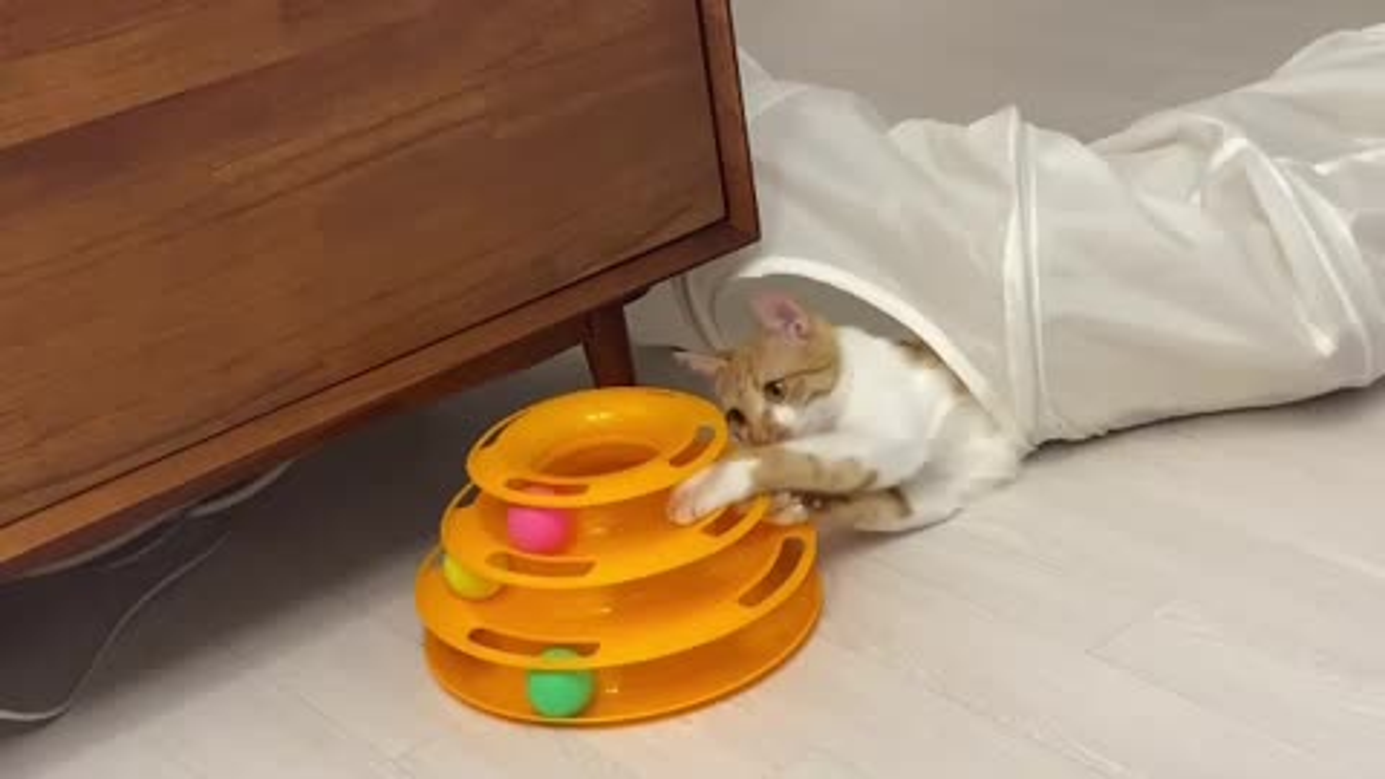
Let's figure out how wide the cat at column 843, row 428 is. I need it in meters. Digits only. 0.127
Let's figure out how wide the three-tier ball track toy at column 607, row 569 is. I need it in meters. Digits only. 0.244
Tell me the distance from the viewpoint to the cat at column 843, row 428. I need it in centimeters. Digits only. 179.9
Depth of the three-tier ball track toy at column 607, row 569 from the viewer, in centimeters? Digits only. 165.6
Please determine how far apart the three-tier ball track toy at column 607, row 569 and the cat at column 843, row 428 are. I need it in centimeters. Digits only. 22.4
